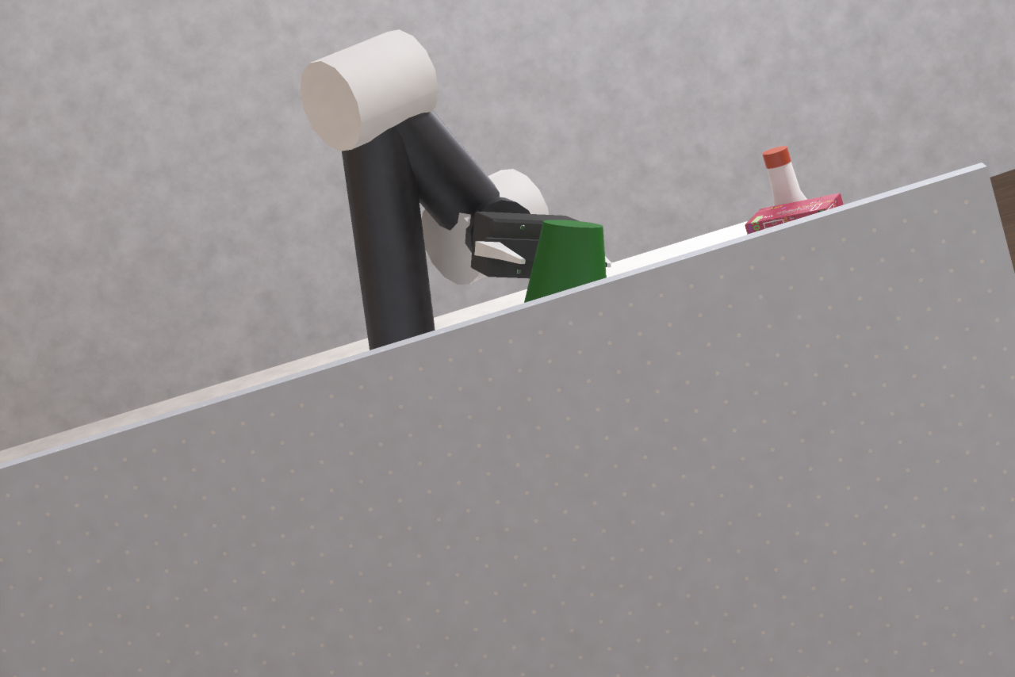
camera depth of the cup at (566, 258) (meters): 2.03
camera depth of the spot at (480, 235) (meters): 2.18
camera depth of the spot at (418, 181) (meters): 2.24
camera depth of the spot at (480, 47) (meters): 5.36
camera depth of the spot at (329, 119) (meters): 2.18
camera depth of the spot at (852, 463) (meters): 2.00
